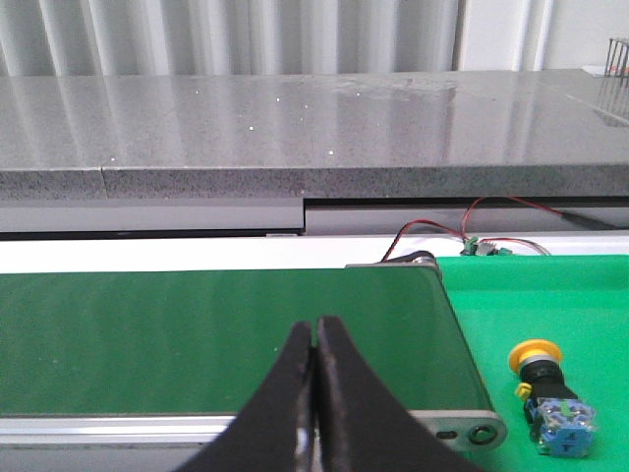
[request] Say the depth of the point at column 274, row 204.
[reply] ~59.6 cm
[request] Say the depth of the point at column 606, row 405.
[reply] ~36.1 cm
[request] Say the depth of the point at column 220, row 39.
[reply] ~98.3 cm
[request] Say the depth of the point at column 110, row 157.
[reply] ~59.0 cm
